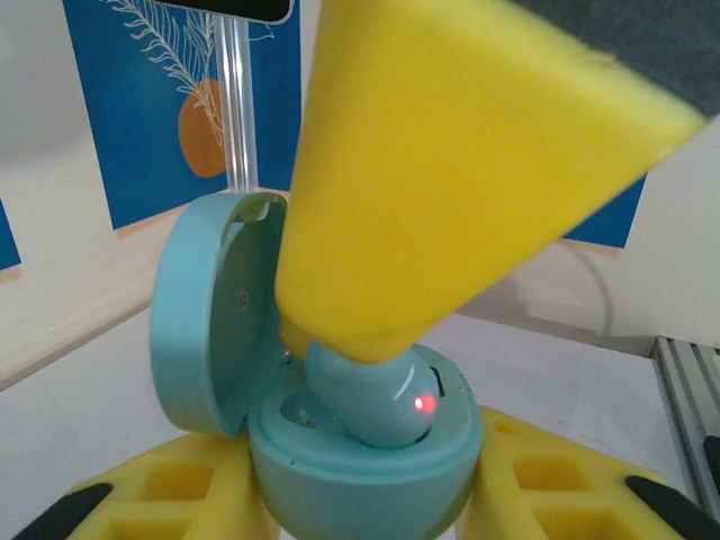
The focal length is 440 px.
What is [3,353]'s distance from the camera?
0.52 meters

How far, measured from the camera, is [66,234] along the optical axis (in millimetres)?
561

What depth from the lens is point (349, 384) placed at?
0.208ft

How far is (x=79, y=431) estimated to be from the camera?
452 mm

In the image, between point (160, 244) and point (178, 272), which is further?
point (160, 244)

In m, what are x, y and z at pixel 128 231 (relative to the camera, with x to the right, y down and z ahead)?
(-0.342, -0.054, 0.647)

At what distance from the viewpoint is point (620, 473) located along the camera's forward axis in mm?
70

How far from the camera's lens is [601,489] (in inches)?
2.60

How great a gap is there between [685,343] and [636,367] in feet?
0.40

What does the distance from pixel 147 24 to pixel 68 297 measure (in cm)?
39.0

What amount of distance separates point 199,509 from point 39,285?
608mm

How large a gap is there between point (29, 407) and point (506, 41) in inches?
23.92

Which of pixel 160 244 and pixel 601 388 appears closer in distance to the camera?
pixel 601 388

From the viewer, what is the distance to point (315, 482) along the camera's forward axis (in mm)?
64

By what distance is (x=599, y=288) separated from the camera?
66.3 cm

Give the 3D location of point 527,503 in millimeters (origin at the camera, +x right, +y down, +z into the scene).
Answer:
(24, 34, 63)

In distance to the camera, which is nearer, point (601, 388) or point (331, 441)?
point (331, 441)

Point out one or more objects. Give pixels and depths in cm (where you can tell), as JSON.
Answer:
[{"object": "lid", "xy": [214, 315]}, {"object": "teal charging case", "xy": [371, 478], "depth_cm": 6.4}, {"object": "teal earbud", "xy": [377, 405], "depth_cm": 6.4}]
